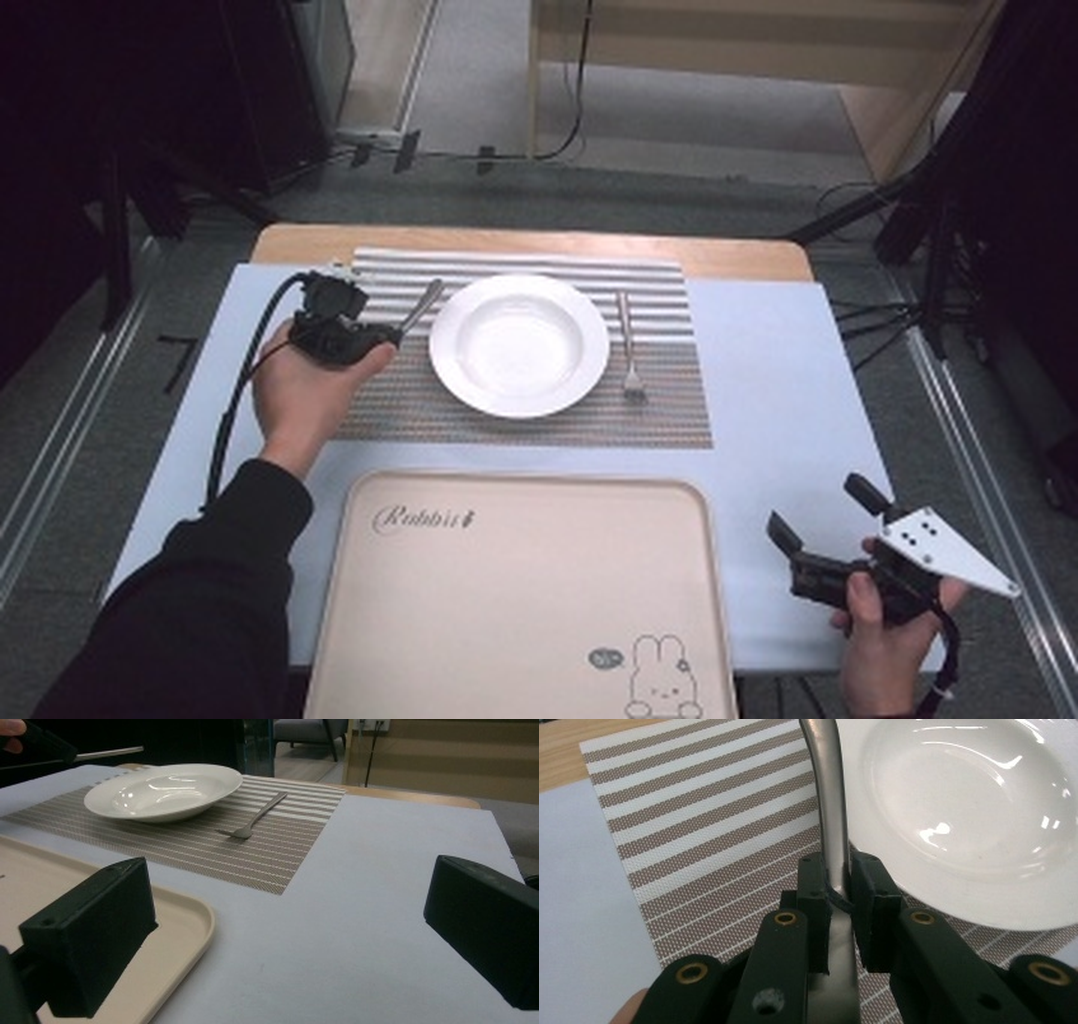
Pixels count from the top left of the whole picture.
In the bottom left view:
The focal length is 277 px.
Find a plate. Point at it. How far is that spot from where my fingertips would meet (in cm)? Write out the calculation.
Where the fingertips would meet: at (291, 887), depth ~ 11.2 cm
Plate: at (161, 789), depth ~ 44.5 cm
Forward = object depth - fingertip depth = 44.5 - 11.2 = 33.3 cm
Right of the fingertips ~ -18.1 cm
Down from the fingertips ~ -13.9 cm
Total distance = sqrt(forward**2 + right**2 + down**2) = sqrt(33.3**2 + (-18.1)**2 + (-13.9)**2) = 40.4 cm
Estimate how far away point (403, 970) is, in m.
0.177
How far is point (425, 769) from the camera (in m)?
1.340
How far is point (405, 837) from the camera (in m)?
0.315
